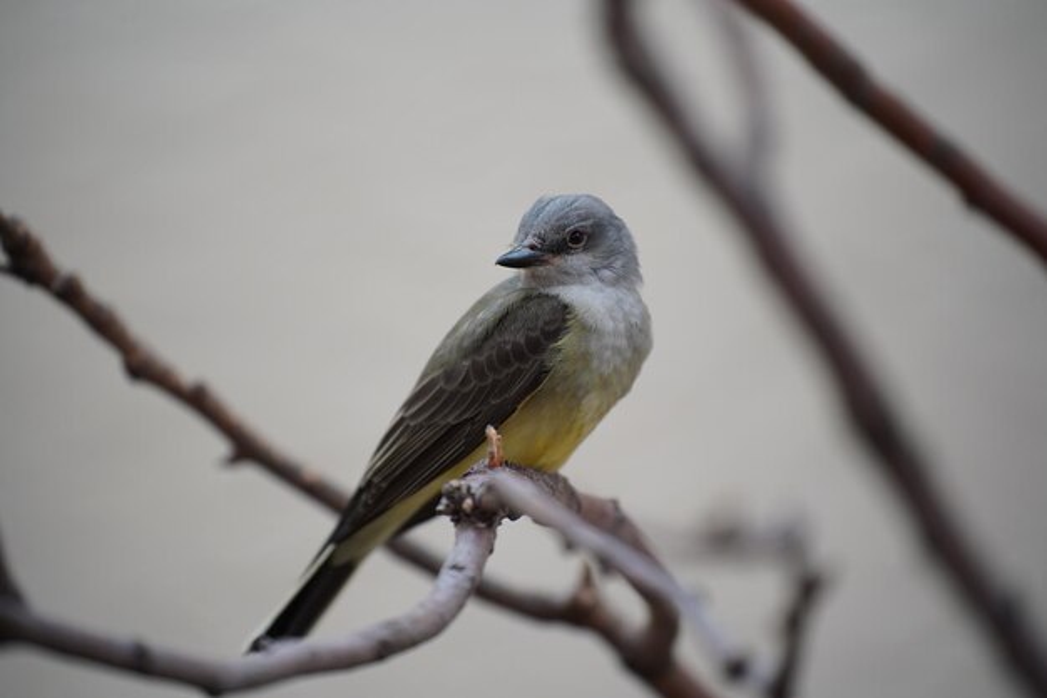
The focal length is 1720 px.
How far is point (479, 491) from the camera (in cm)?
40.7
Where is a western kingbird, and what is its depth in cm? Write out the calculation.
Position in the image: (499, 382)
Edge pixels: (261, 646), (629, 235)
Size in the image = sqrt((629 - 261)^2 + (646 - 235)^2) = 552 px
Physical size: about 17.3 cm
Depth = focal length * physical size / size in the image = 1720 * 17.3 / 552 = 53.9 cm
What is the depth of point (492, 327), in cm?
55.2
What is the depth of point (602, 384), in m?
0.536
